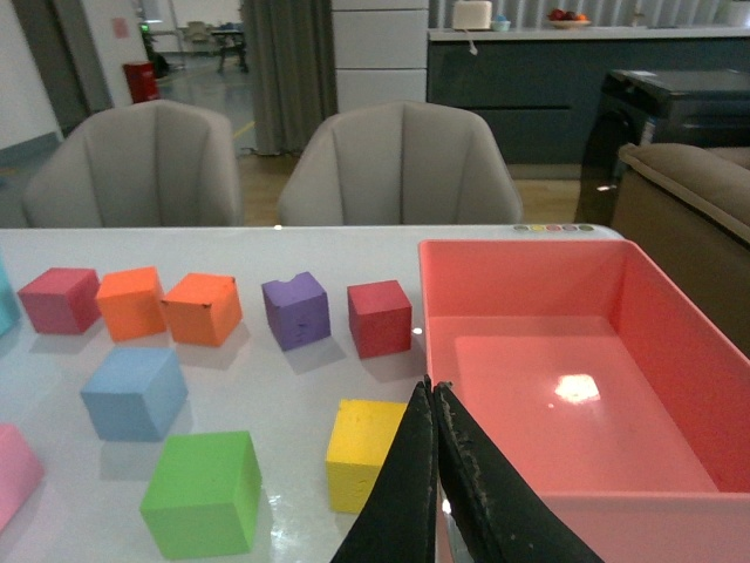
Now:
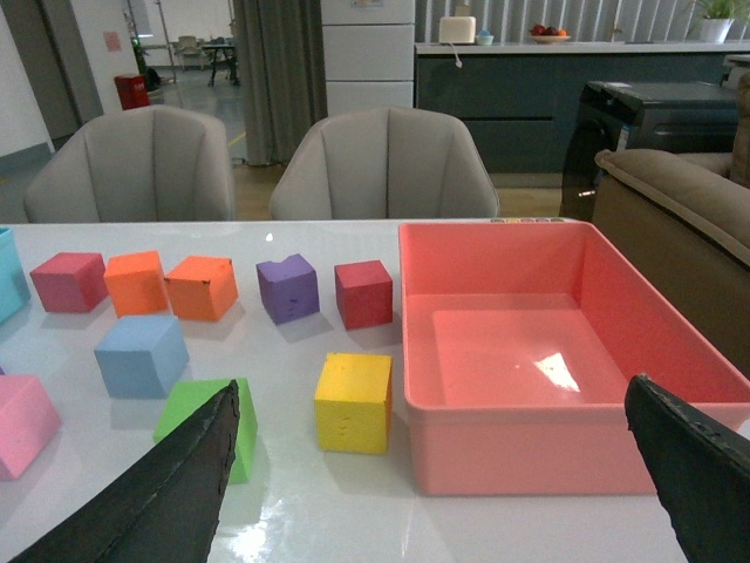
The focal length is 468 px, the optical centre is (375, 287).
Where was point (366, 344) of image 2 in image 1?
[382, 376]
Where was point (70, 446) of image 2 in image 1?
[53, 501]
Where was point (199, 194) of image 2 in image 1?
[204, 195]
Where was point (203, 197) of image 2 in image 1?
[207, 199]
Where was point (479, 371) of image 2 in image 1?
[509, 412]
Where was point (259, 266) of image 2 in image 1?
[265, 287]
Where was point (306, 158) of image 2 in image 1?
[316, 158]
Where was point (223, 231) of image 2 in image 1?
[227, 239]
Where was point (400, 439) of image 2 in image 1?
hidden
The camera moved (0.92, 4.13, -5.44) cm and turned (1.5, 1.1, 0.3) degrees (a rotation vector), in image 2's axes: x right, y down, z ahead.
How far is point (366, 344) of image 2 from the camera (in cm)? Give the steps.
In image 1: (382, 376)
Lens distortion: small
Without the rotation = (382, 376) rotated by (-1.5, -1.1, -0.3) degrees = (374, 389)
Shift in y = 389 - 344 = 45 px
Pixels from centre = 389 - 287 = 102 px
Depth = (focal length * move down - pixels from centre * move ahead) / shift = (468 * 4.13 - 102 * (-5.44)) / 45 = (1932.84 - (-554.88)) / 45 = 2487.72 / 45 = 55.3 cm
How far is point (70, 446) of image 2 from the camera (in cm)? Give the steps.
In image 1: (53, 501)
Lens distortion: small
Without the rotation = (53, 501) rotated by (-1.5, -1.1, -0.3) degrees = (37, 521)
Shift in y = 521 - 446 = 75 px
Pixels from centre = 521 - 287 = 234 px
Depth = (focal length * move down - pixels from centre * move ahead) / shift = (468 * 4.13 - 234 * (-5.44)) / 75 = (1932.84 - (-1272.96)) / 75 = 3205.8 / 75 = 42.7 cm
